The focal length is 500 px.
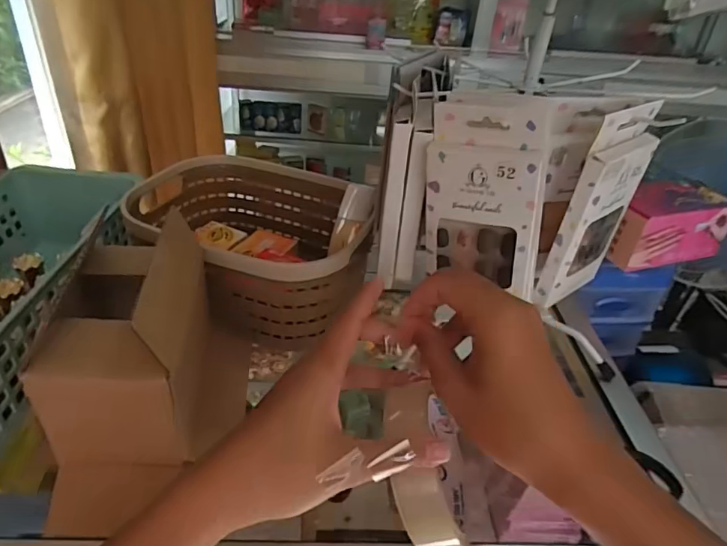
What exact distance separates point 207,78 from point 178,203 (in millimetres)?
1068

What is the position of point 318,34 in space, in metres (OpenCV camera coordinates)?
(-0.157, -0.822, 1.704)

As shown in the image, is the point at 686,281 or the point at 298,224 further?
the point at 686,281

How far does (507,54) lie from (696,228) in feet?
4.340

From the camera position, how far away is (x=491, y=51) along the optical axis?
1.677 metres

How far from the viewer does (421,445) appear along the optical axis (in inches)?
10.20

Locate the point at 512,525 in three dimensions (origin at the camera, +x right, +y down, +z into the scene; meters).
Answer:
(0.138, 0.235, 0.473)

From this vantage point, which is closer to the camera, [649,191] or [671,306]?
[649,191]

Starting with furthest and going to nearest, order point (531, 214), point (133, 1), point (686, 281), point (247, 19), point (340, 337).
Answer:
point (247, 19), point (686, 281), point (133, 1), point (531, 214), point (340, 337)

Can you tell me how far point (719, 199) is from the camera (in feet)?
1.832

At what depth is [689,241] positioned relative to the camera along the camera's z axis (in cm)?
55.2

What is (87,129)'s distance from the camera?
39.66 inches

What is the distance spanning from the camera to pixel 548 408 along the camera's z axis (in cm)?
23.6

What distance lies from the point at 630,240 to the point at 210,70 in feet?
4.214

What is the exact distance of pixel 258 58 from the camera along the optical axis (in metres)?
1.718

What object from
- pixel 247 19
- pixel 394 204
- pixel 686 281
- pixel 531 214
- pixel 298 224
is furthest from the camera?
pixel 247 19

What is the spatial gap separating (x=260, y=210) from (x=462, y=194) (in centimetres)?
28.8

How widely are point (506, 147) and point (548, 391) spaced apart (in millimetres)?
145

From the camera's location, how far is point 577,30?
189.2 centimetres

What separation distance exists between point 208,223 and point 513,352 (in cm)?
39.0

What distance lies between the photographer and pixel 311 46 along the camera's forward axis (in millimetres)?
1716

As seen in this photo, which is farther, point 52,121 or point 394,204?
point 52,121

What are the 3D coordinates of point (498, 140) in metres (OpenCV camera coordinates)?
(0.081, -0.080, 0.302)
